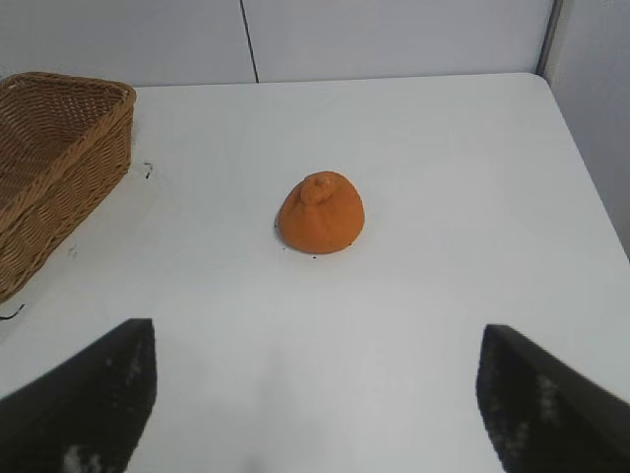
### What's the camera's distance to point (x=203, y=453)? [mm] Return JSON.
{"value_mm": 355}

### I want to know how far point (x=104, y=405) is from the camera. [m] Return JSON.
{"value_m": 0.094}

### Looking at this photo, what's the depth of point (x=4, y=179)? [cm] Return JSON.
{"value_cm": 56.4}

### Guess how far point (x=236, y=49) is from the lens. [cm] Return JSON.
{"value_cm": 67.4}

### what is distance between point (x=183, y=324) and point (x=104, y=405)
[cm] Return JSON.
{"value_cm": 35.0}

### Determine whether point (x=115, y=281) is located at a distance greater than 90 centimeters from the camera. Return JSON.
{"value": false}

